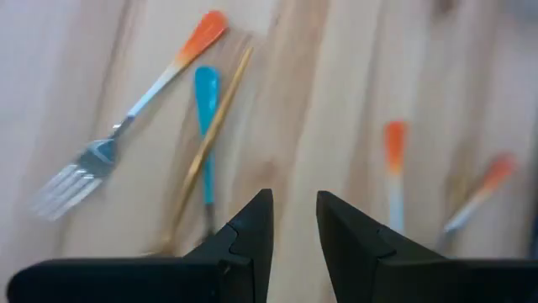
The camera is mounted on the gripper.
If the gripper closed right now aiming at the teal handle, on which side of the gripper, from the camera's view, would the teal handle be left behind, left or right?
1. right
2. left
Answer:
2. left
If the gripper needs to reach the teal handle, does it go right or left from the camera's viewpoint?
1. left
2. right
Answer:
1. left
